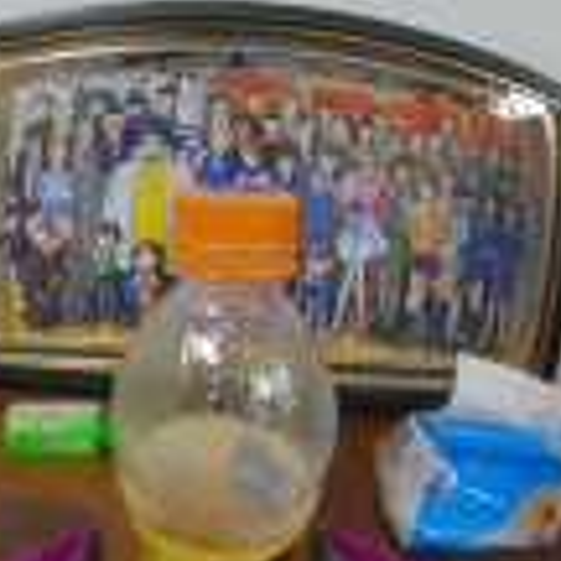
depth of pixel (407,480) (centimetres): 26.1
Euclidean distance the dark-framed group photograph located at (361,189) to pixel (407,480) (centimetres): 23.6
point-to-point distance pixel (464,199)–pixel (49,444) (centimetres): 41.1
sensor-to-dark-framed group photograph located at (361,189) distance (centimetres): 38.3
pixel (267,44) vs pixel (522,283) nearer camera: pixel (267,44)
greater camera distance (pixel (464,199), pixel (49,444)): pixel (464,199)
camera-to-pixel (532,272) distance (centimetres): 41.5
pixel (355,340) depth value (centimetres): 40.1
